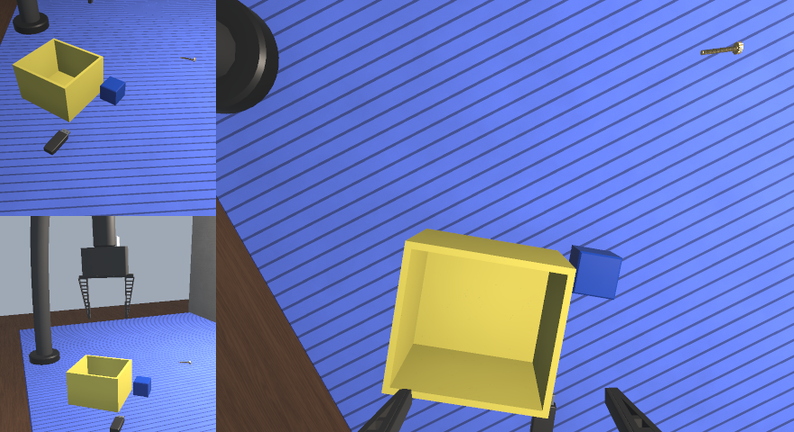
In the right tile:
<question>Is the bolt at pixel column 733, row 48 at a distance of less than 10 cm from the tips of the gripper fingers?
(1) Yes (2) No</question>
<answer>2</answer>
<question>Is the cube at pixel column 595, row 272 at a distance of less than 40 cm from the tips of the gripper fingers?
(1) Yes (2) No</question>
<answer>1</answer>
